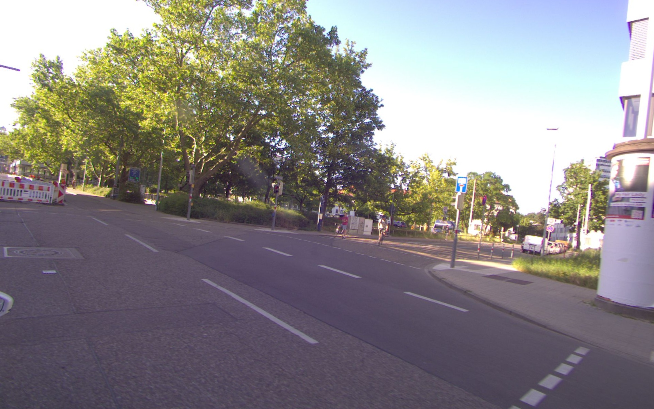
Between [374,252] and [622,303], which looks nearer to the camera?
[622,303]

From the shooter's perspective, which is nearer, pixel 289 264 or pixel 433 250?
pixel 289 264

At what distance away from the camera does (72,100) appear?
3419cm

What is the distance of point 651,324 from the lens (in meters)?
7.48

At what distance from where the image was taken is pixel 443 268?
13.6 meters

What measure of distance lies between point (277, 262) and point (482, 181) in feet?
250

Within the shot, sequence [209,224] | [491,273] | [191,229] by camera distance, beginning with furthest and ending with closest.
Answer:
1. [209,224]
2. [191,229]
3. [491,273]

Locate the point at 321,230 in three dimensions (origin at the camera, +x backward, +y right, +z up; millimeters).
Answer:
(-26281, -586, -1266)

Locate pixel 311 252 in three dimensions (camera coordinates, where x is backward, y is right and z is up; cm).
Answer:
(-1265, -65, -141)

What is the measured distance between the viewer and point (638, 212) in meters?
8.08

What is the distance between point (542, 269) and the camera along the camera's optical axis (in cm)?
1363

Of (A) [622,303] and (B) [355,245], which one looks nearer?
(A) [622,303]

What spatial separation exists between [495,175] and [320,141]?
203 ft

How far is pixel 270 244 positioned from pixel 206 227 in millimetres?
6837

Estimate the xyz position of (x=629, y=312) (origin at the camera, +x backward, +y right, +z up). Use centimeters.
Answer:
(-797, 714, -224)

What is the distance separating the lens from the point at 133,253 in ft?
25.5

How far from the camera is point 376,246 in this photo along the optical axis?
62.3 feet

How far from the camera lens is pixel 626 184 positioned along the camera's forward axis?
8.31 metres

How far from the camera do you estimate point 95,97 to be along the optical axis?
103 ft

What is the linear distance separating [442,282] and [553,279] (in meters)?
6.04

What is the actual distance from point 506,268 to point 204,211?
18659mm

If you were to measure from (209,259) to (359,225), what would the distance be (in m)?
21.8

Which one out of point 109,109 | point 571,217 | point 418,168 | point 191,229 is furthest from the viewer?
point 571,217
